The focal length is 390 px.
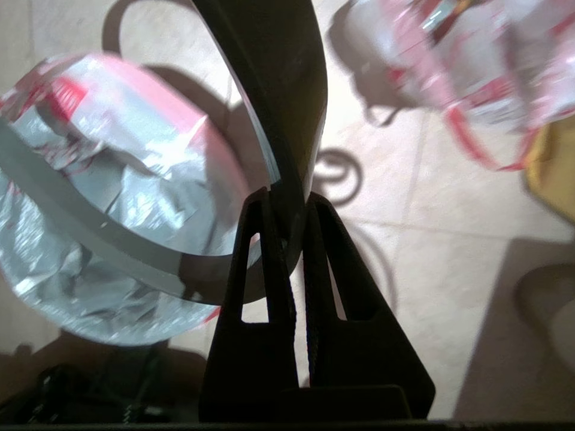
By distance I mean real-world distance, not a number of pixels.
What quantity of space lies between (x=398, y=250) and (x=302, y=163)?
61.0 cm

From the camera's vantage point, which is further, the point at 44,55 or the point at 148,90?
the point at 44,55

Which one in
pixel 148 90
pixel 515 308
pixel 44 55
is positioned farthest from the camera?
pixel 515 308

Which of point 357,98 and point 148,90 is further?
point 357,98

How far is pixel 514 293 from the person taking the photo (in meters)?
0.702

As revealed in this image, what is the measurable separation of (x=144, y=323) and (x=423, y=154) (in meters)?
0.493

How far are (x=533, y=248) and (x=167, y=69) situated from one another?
0.677 metres

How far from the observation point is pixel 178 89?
582 mm

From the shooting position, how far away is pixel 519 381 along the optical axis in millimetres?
744

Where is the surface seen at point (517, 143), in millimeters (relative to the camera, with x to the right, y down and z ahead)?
(364, -114, 644)

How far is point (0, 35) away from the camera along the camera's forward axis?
554 mm

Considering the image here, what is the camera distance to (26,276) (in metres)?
0.391

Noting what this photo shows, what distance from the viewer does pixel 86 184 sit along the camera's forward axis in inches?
15.50

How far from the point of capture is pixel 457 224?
0.677 m

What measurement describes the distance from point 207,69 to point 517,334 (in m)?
0.705

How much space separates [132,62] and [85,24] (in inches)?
3.45

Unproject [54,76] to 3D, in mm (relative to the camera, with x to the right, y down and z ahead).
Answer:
(-219, -131, 346)

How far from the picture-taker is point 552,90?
1.121 ft

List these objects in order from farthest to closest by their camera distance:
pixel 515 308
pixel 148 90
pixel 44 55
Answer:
pixel 515 308
pixel 44 55
pixel 148 90

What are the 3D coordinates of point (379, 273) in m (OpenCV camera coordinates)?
(0.157, 0.102, 0.686)

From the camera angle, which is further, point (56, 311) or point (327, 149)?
point (327, 149)

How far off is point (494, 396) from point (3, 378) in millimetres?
938

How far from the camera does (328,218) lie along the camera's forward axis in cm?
11.2
